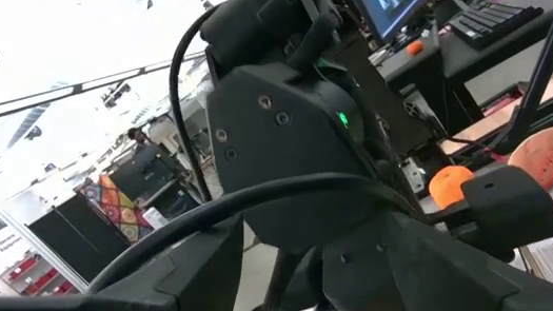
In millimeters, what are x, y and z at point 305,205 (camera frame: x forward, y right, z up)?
(130, 11, -19)

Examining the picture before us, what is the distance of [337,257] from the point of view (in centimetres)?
16.8

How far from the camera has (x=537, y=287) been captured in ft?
0.194

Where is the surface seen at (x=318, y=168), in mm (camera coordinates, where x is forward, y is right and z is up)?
(126, 16, -5)

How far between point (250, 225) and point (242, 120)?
43mm

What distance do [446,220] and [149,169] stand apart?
171.93 inches

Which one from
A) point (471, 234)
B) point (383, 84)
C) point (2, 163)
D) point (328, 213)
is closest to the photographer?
point (328, 213)

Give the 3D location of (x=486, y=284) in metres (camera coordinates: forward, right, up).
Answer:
(0.061, 0.039, -0.024)

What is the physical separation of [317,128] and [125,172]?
14.657 ft

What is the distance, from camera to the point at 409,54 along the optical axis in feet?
3.498

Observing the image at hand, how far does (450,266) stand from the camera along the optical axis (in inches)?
2.76

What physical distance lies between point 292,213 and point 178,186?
439.6 cm

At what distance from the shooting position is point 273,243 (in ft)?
0.458

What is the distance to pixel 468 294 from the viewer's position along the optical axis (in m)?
0.065

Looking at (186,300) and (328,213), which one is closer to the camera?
(186,300)

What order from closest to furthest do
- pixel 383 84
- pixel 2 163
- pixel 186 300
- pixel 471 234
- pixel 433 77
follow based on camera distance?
pixel 186 300, pixel 471 234, pixel 383 84, pixel 433 77, pixel 2 163

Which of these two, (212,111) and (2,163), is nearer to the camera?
(212,111)

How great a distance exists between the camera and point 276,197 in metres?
0.098

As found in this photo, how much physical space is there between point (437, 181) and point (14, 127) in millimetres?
5118

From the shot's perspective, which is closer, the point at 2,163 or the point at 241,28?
the point at 241,28

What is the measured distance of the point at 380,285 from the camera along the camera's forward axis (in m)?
0.159

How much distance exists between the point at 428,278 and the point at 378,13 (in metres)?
1.004

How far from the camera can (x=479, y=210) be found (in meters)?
0.197
